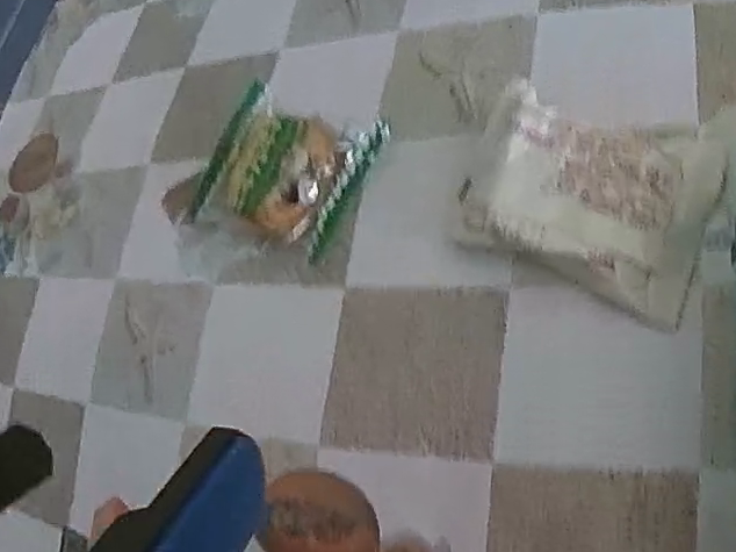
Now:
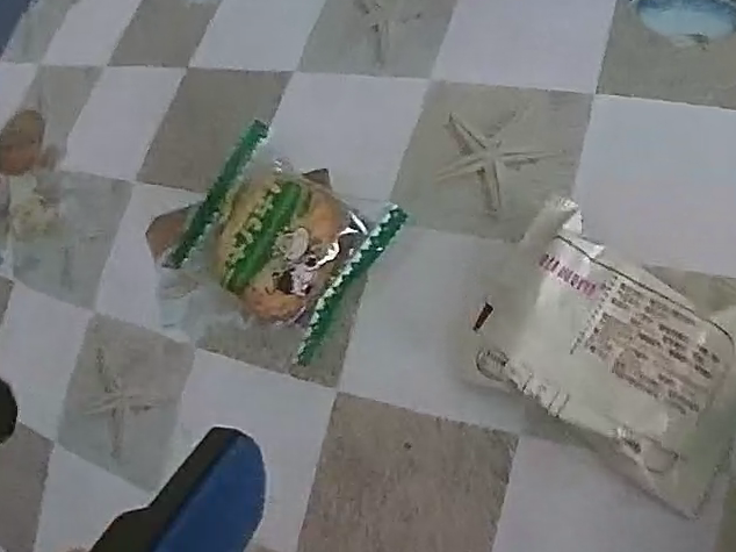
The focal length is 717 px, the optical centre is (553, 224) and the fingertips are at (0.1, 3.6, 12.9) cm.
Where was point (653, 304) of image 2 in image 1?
[605, 143]
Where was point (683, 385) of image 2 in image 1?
[642, 203]
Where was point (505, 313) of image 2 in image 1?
[482, 174]
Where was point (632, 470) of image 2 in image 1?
[612, 290]
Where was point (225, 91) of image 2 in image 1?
[221, 77]
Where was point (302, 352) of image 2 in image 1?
[311, 255]
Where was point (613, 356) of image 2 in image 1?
[578, 190]
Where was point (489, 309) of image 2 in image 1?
[469, 182]
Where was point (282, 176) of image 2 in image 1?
[280, 116]
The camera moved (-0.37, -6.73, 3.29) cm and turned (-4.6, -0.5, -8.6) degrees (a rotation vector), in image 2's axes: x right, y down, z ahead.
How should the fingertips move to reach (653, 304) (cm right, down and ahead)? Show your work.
In image 1: (605, 143)
Lens distortion: small
Corrected for the turn = (605, 143) rotated by (4.6, 0.5, 8.6) degrees = (628, 94)
Disparity in y = 94 - 304 = -210 px
Pixels from centre = 94 - 224 = -130 px
Depth = (focal length × move down - pixels from centre × move ahead) / disparity = (717 × (-6.73) - (-130) × 3.29) / (-210) = (-4825.41 - (-427.7)) / (-210) = -4397.71 / (-210) = 20.9 cm
Right of the camera = (x - centre x) × depth / focal length = (653 - 553) × 20.9 / 717 = 2.9 cm
Down from the camera = (y - centre y) × depth / focal length = (304 - 224) × 20.9 / 717 = 2.3 cm
Offset = (right, down, depth) - fingertips = (2.9, 2.3, 20.9) - (0.1, 3.6, 12.9) = (2.8, -1.3, 8.0) cm
Would the fingertips close on that exact spot? no
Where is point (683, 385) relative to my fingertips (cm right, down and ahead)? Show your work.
In image 1: (642, 203)
Lens distortion: small
Corrected for the turn = (642, 203) rotated by (4.6, 0.5, 8.6) degrees = (655, 159)
Disparity in y = 159 - 385 = -226 px
Pixels from centre = 159 - 224 = -65 px
Depth = (focal length × move down - pixels from centre × move ahead) / disparity = (717 × (-6.73) - (-65) × 3.29) / (-226) = (-4825.41 - (-213.85)) / (-226) = -4611.56 / (-226) = 20.4 cm
Right of the camera ≈ 3.8 cm
Down from the camera ≈ 4.7 cm
Offset = (right, down, depth) - fingertips = (3.8, 4.7, 20.4) - (0.1, 3.6, 12.9) = (3.7, 1.1, 7.5) cm
Would the fingertips close on that exact spot? no
